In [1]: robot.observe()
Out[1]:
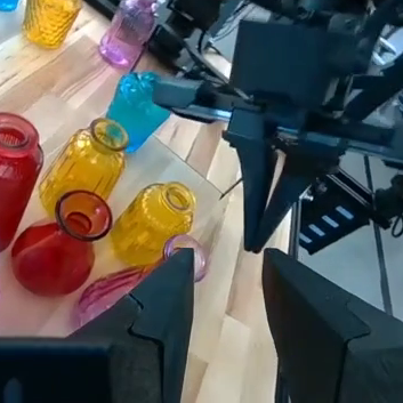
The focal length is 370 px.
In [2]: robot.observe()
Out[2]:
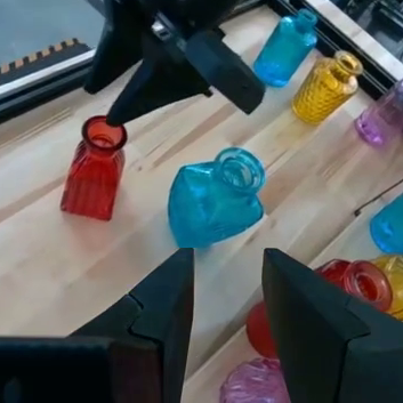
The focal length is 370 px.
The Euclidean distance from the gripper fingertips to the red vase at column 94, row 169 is 0.24 meters.
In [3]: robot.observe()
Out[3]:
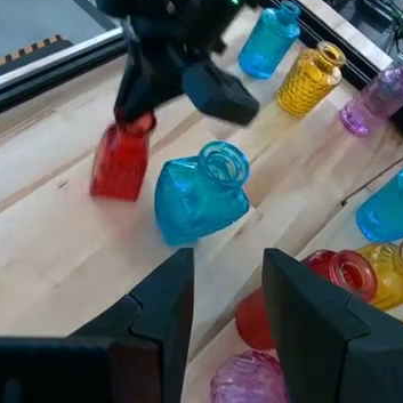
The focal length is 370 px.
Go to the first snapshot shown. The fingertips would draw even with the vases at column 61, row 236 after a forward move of 0.17 meters.
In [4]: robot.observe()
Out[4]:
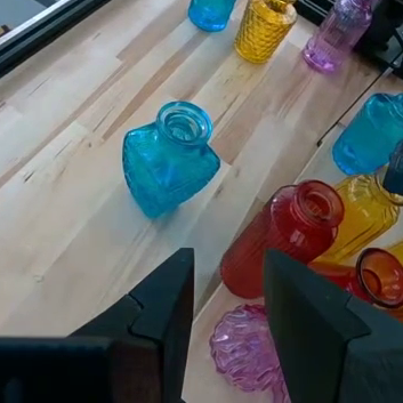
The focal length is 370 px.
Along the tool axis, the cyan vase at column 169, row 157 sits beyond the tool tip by 0.20 meters.
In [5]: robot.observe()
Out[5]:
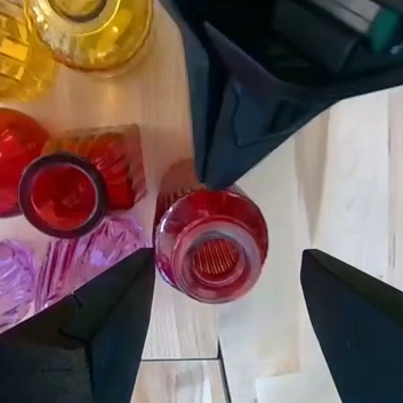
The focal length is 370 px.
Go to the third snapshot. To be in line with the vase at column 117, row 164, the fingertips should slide 0.09 meters to the left.
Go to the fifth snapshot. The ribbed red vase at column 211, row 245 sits 0.04 meters from the gripper's fingertips.
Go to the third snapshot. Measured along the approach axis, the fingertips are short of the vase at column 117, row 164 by 0.25 meters.
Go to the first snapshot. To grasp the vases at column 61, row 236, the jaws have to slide left.
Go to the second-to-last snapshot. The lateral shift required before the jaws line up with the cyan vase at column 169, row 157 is 0.04 meters to the left.
